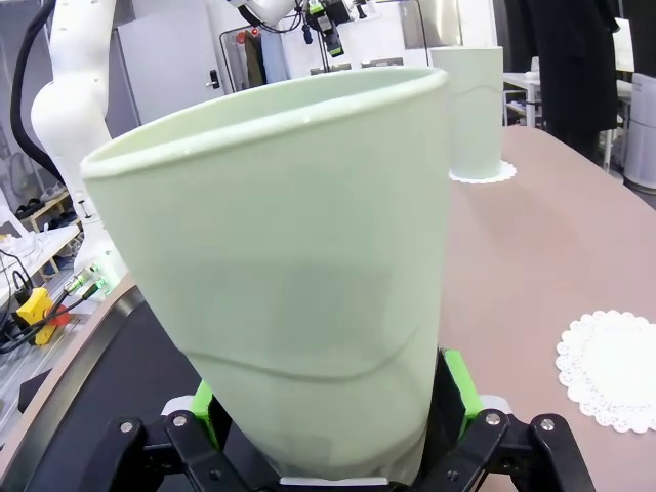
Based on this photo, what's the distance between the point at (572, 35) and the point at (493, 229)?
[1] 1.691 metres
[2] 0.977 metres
[1]

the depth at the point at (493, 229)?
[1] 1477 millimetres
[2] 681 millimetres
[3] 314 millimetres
[3]

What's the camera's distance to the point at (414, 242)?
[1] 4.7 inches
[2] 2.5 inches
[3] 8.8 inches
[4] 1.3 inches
[2]

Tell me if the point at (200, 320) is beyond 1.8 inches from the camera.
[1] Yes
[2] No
[1]

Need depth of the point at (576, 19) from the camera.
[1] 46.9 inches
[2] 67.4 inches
[1]

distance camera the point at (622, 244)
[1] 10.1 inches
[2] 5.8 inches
[1]

